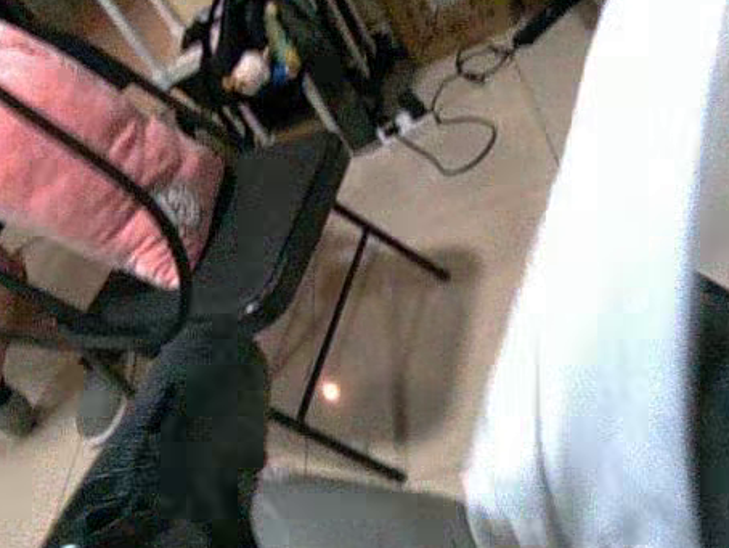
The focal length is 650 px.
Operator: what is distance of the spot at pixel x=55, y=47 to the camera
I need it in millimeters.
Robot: 1004 millimeters
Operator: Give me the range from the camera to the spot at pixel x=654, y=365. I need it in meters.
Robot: 0.072 meters
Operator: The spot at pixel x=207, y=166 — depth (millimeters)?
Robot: 993 millimeters
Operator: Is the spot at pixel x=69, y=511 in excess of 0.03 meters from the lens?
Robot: yes
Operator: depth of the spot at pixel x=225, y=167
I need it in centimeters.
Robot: 105.5 centimeters
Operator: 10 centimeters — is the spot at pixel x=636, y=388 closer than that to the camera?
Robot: yes
